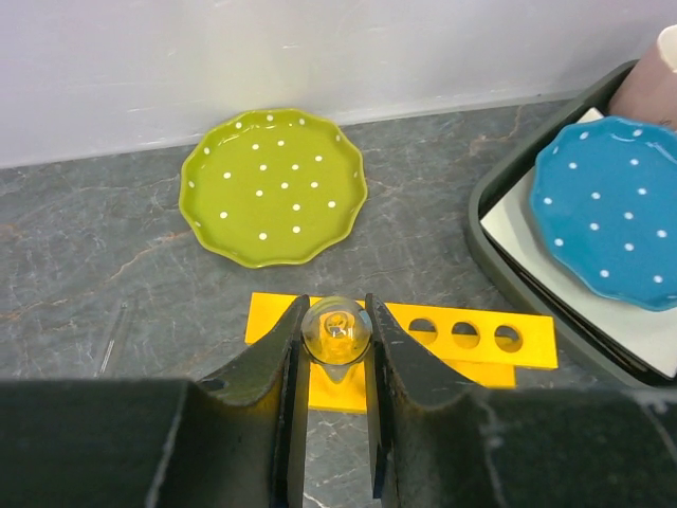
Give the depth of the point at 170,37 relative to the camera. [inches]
14.6 inches
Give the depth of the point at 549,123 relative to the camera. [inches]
16.7 inches
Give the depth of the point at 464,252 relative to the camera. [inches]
17.1 inches
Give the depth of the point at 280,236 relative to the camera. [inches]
16.7 inches
